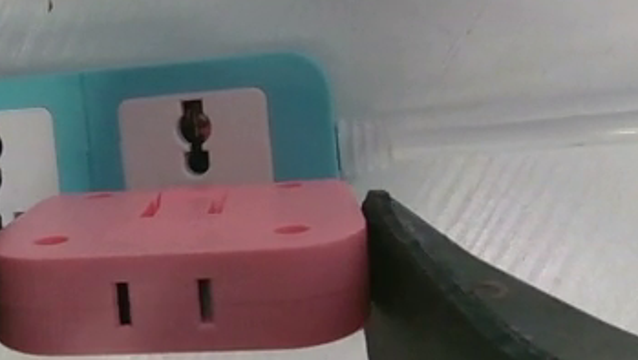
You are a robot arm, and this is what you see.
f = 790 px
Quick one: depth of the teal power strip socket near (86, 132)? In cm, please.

Approx. 17.0 cm.

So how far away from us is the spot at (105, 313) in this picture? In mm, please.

Approx. 116 mm.

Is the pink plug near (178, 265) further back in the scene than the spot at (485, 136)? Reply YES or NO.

NO.

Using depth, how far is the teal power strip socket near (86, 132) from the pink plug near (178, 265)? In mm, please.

Approx. 67 mm.

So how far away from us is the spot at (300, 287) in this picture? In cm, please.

Approx. 11.8 cm.

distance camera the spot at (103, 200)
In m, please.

Approx. 0.159 m.

